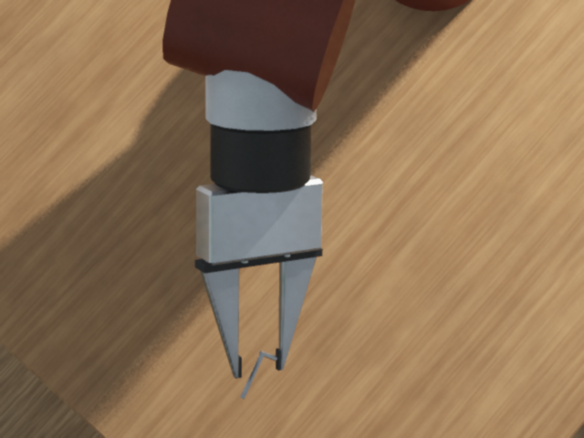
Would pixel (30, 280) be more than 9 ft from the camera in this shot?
no
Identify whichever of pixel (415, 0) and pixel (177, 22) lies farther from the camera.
pixel (415, 0)
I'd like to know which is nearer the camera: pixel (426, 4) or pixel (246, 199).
pixel (246, 199)
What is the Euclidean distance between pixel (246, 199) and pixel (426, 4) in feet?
1.5 ft
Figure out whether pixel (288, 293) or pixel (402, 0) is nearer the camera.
pixel (288, 293)
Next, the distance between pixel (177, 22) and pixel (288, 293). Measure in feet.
0.7 ft
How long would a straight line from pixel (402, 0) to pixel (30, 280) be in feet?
1.5 ft
